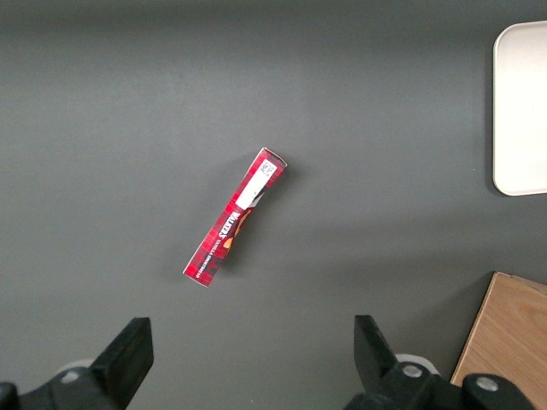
**Question:** Is the surface at [30, 68] out past 100 cm from the camera? Return a boolean.
**Answer:** False

**Question:** Depth reading at the red snack box? A rough figure will do. Answer in a sentence. Answer "None" if you can't see it.
**Answer:** In camera coordinates, the red snack box has a depth of 50 cm.

**Question:** Depth reading at the surface at [280, 296]? A rough figure will do. Answer in a sentence.
**Answer:** From the lens, the surface at [280, 296] is about 59 cm away.

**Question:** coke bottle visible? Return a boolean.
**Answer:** False

